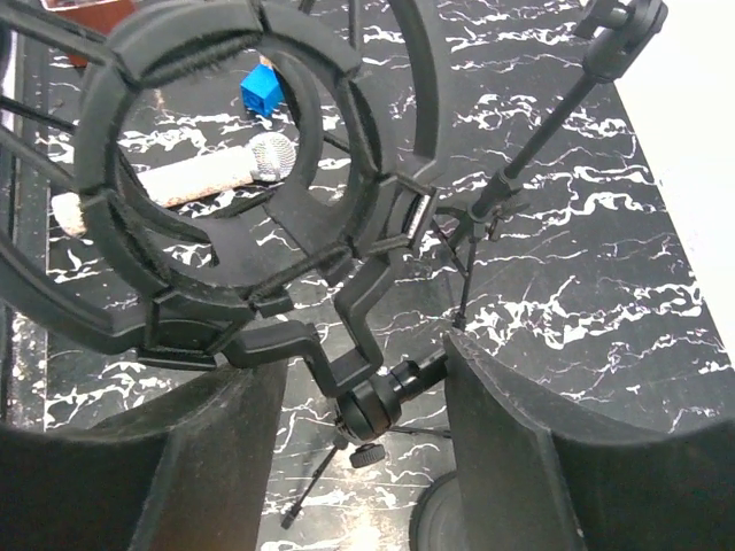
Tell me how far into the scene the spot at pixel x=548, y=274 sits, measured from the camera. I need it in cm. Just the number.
50.7
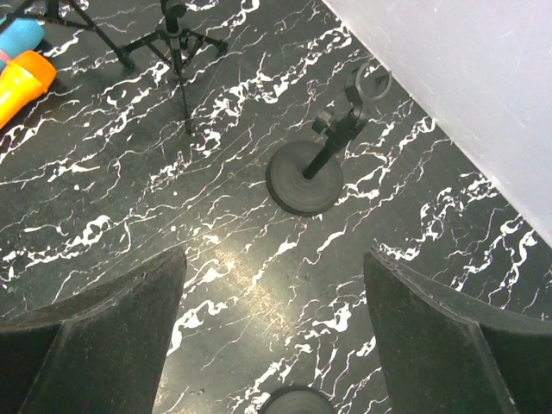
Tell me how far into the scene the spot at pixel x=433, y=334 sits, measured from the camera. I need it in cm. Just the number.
8.2
